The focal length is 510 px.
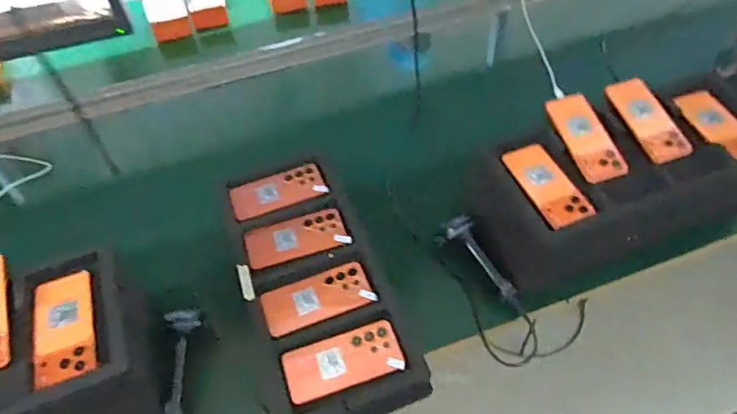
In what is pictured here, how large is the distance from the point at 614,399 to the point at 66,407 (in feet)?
4.230

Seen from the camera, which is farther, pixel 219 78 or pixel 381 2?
pixel 381 2

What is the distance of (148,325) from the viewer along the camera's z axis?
834 mm

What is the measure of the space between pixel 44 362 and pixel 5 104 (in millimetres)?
926

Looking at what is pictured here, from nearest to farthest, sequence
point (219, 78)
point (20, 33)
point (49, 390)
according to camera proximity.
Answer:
point (20, 33)
point (49, 390)
point (219, 78)

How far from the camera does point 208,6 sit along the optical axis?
4.454 feet

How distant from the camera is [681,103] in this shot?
0.927m

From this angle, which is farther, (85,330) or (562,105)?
(562,105)

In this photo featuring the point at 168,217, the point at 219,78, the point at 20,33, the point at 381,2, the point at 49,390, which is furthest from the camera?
the point at 168,217

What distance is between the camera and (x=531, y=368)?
1.420 m

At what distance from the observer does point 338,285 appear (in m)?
0.825

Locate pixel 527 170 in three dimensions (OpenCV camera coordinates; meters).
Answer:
(0.258, -0.059, 0.834)

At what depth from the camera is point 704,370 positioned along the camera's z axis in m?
1.364

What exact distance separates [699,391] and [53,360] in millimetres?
1495

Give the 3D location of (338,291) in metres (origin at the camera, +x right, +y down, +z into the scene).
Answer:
(-0.047, 0.134, 0.819)

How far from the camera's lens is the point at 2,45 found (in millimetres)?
588

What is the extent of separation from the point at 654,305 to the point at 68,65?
1690 millimetres

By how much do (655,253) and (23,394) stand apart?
3.164 ft

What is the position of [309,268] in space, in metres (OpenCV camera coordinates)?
(-0.097, 0.101, 0.847)

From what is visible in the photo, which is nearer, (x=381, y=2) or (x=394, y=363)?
(x=394, y=363)

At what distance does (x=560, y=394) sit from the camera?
4.573ft

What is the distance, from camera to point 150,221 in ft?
5.920

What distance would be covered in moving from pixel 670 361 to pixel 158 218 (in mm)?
1674
